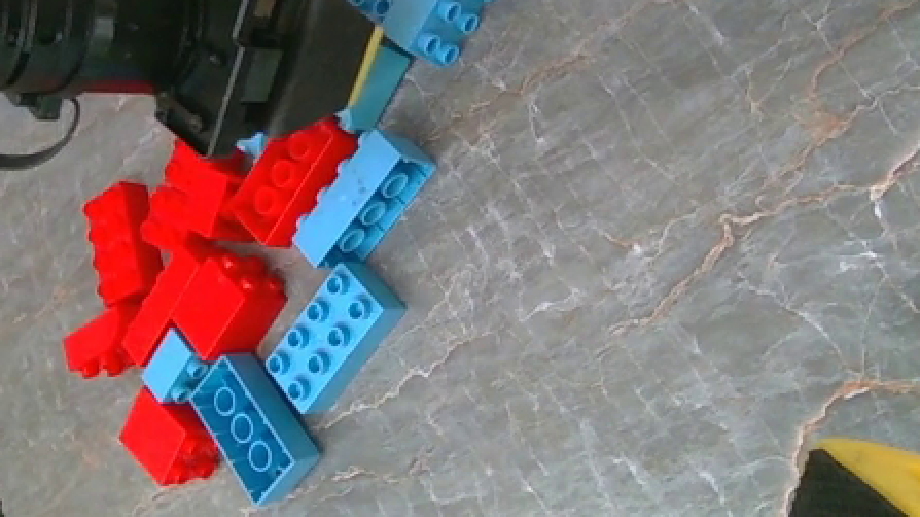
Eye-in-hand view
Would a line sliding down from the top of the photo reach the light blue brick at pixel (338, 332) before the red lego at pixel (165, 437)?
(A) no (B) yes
B
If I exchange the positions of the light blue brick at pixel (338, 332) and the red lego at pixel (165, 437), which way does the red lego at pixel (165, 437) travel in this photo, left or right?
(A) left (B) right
B
